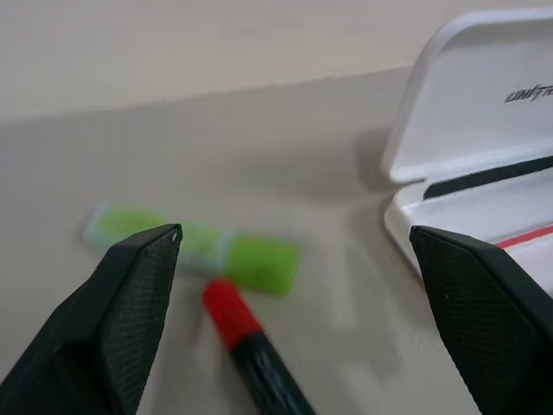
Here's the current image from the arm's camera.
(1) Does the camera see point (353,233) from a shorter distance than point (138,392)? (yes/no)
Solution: no
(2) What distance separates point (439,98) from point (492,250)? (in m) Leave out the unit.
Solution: 0.110
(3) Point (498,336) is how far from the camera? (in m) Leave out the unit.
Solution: 0.066
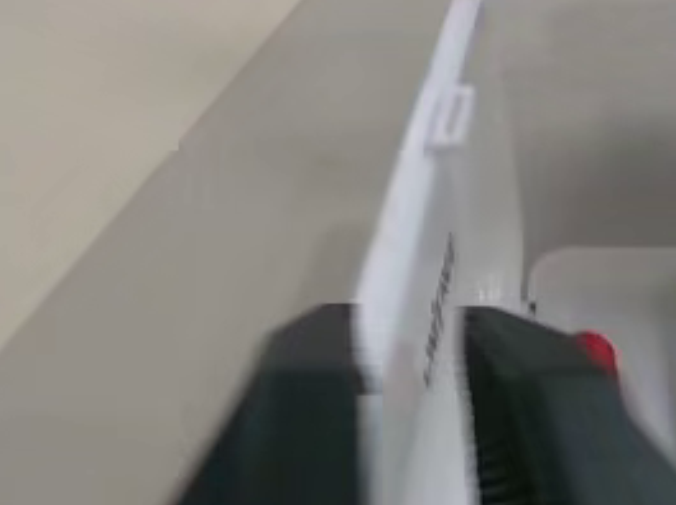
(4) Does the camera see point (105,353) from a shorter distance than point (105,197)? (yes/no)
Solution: yes
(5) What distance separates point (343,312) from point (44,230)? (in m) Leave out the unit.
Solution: 0.316
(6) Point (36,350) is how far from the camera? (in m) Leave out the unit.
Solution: 0.327
